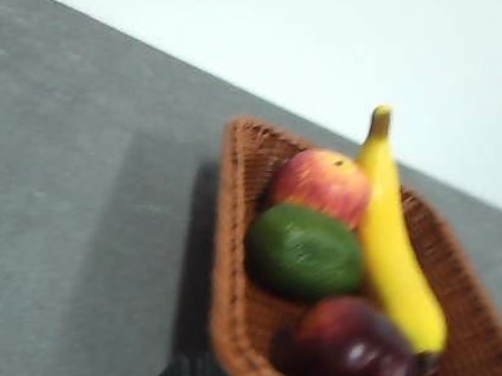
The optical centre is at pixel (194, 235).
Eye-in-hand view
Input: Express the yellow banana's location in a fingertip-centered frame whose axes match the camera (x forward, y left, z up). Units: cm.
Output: (24.4, -13.2, -0.4)
